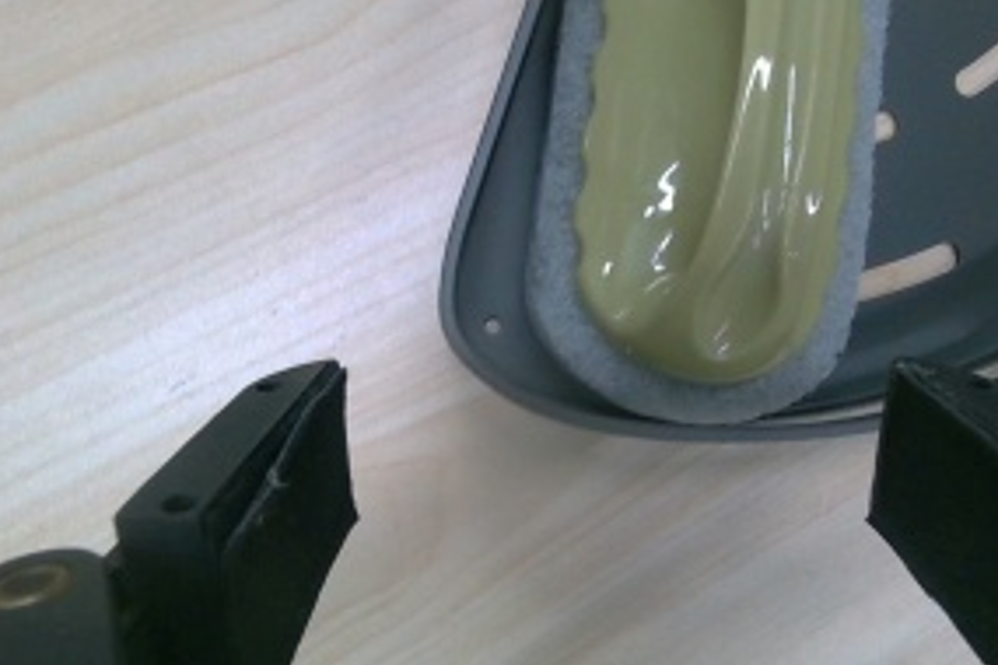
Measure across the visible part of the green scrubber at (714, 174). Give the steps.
True size ≈ 7.4 cm
Edge pixels: (545, 159), (865, 188)
Apparent size = sqrt((865 - 545)^2 + (188 - 159)^2) = 321 px
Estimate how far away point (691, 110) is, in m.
0.158
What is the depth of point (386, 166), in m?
0.191
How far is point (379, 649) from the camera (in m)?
0.193
